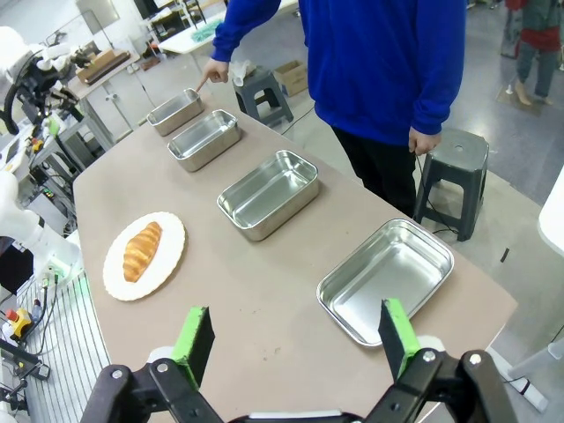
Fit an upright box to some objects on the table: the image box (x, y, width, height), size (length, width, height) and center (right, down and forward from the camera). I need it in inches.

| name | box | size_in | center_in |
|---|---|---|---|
| rectangular metal tray | [317, 219, 137, 127] | [7.2, 4.7, 1.7] | [6.1, 4.0, 17.5] |
| rectangular metal tray | [218, 151, 101, 90] | [7.3, 5.4, 2.0] | [-0.7, -1.3, 24.4] |

